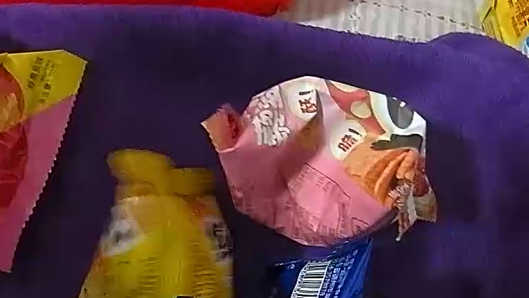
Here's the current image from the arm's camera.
With respect to the yellow packet located at (x=164, y=245), the pink packet located at (x=325, y=162) is positioned to the right in the frame.
In this shot, the vertical image direction of the yellow packet located at (x=164, y=245) with respect to the pink packet located at (x=325, y=162) is down.
